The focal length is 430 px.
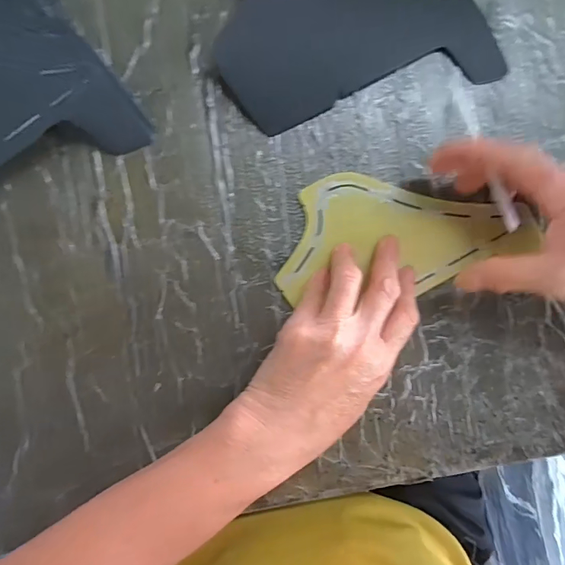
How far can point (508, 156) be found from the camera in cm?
23.9

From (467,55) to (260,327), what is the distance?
9.38 inches

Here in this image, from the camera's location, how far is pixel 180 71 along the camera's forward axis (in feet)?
0.99

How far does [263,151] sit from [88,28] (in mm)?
135

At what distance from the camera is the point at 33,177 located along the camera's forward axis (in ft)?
0.98

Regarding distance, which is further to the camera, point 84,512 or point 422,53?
point 422,53

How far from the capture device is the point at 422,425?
0.29 metres

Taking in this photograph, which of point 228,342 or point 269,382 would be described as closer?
point 269,382

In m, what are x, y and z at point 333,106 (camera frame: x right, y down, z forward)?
(0.037, -0.121, 0.303)

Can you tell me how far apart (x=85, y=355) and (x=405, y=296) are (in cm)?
21.8

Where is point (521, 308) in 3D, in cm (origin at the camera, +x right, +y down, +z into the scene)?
(17.6, 1.9, 29.9)

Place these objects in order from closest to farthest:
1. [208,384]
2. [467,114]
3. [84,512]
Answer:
[84,512] < [467,114] < [208,384]

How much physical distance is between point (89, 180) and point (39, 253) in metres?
0.06

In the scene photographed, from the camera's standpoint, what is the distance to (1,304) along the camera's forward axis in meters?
0.30

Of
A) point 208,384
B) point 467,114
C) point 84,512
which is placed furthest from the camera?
point 208,384

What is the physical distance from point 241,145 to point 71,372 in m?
0.19

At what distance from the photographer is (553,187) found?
0.23m

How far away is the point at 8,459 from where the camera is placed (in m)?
0.29

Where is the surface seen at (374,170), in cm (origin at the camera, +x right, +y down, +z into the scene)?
(6.6, -7.9, 30.3)

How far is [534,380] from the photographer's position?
0.30 meters

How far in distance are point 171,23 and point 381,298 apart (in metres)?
0.23

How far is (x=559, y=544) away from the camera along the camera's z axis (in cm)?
41.1
